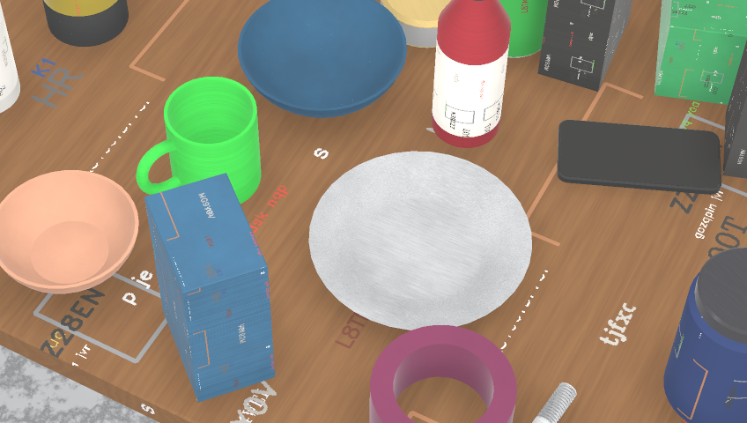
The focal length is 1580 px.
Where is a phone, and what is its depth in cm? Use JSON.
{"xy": [639, 157], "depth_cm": 138.6}
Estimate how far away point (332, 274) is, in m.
1.30
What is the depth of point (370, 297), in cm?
128.8
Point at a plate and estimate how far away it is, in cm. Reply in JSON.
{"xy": [420, 241], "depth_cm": 133.3}
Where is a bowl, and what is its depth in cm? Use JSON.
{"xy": [321, 55], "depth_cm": 146.1}
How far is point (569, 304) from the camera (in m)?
1.30
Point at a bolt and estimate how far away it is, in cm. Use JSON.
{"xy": [557, 404], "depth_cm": 122.0}
